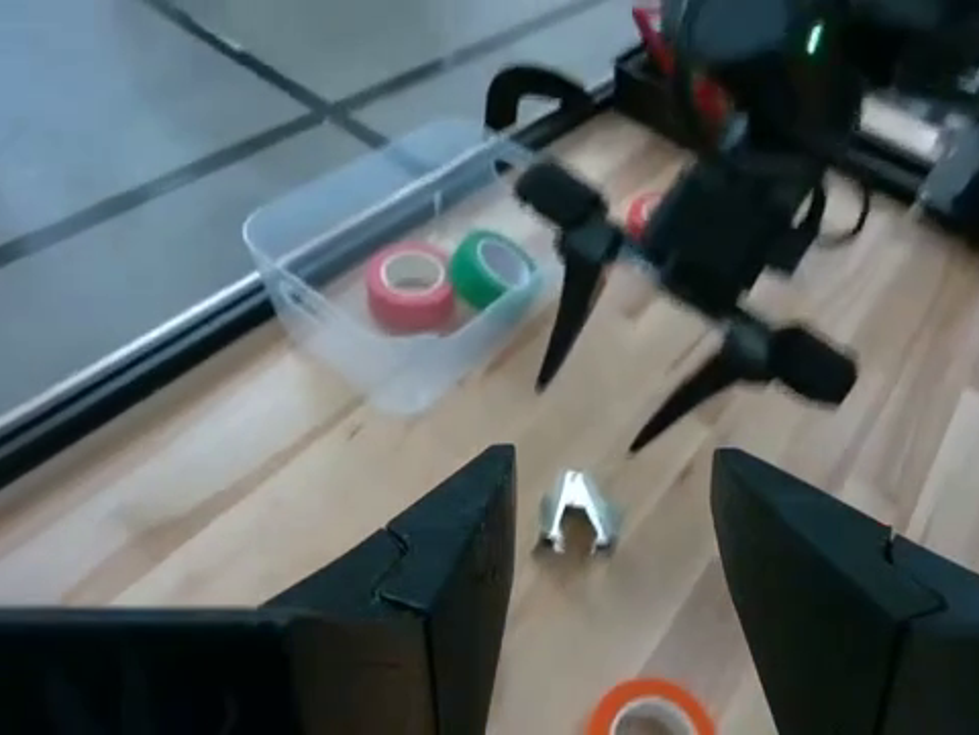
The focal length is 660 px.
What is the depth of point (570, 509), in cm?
38.0
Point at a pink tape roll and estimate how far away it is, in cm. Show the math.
Location: (413, 299)
Edge pixels: (368, 290), (450, 283)
Size in the image = √((450 − 368)² + (290 − 283)²) = 82 px
True size ≈ 5.4 cm
Depth = focal length × true size / size in the image = 660 × 5.4 / 82 = 43.5 cm
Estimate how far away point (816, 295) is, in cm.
54.5
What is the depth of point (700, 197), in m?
0.301
